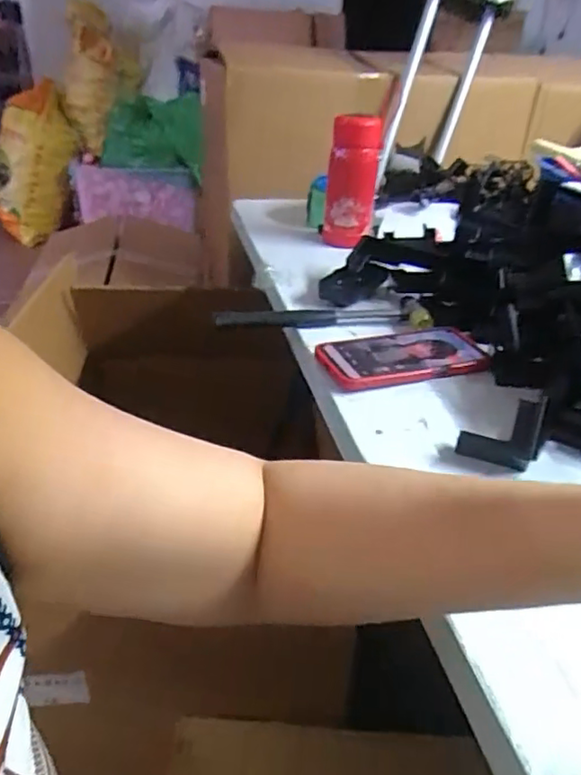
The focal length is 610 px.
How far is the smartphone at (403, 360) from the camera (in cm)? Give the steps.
Opposite edges: (324, 369), (480, 347)
Real span across the view ~ 15.4 cm
Span in pixels = sqrt((480 - 324)**2 + (369 - 347)**2) = 158 px
Distance = focal length * real span / span in pixels = 610 * 15.4 / 158 = 59.5 cm
